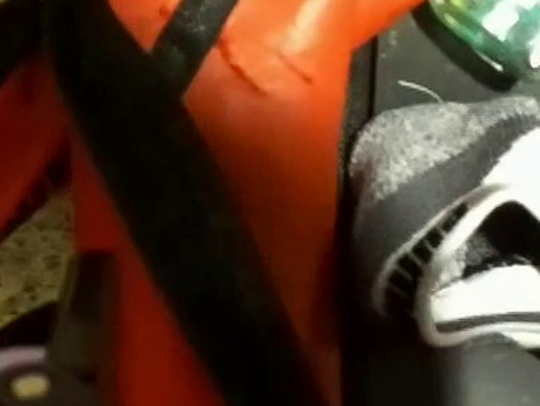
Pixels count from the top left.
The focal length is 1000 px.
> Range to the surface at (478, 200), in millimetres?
approximately 252 millimetres
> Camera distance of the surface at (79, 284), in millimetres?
approximately 141 millimetres
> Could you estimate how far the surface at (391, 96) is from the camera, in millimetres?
approximately 280 millimetres
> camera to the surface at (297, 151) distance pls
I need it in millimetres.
approximately 242 millimetres
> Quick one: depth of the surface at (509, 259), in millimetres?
approximately 278 millimetres
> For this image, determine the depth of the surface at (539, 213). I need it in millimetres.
approximately 251 millimetres
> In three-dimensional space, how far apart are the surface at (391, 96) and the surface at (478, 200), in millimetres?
approximately 44 millimetres
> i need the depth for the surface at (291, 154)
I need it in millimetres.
approximately 241 millimetres
